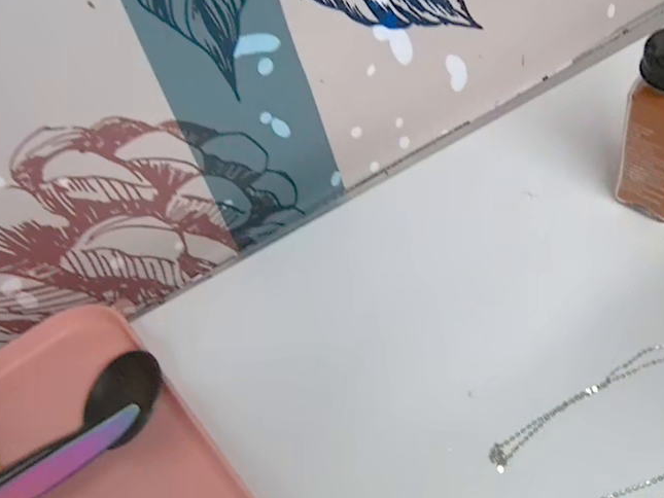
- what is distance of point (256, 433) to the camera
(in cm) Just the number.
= 38.7
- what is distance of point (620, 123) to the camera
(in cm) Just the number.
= 48.3
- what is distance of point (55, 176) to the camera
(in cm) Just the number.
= 42.8
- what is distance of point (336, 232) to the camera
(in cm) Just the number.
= 47.3
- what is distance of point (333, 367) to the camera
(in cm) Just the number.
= 40.4
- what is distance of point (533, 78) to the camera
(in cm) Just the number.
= 56.4
